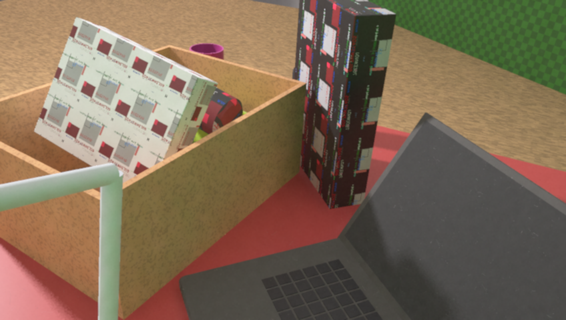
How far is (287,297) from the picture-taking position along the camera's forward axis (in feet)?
1.846

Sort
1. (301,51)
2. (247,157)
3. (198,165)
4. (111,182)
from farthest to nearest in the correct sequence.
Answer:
(301,51) → (247,157) → (198,165) → (111,182)

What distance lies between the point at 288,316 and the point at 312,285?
0.059 metres

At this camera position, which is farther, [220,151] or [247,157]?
[247,157]

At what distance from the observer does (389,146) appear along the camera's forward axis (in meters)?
0.934

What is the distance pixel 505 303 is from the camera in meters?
0.458

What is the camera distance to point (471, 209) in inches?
20.35

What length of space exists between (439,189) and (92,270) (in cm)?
41.6

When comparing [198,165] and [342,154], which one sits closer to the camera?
[198,165]

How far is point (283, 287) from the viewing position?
0.577 m

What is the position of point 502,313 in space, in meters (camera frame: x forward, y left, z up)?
(0.458, -0.216, -0.151)

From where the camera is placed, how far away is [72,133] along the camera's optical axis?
24.09 inches

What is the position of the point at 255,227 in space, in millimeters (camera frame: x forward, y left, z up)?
(693, 41, -101)

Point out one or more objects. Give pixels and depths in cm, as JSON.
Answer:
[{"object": "box", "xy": [341, 92], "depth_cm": 64.8}]

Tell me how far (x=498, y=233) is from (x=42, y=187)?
17.15 inches

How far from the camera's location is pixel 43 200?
8.76 inches

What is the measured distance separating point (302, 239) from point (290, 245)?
0.023 m

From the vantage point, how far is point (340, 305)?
0.558 metres
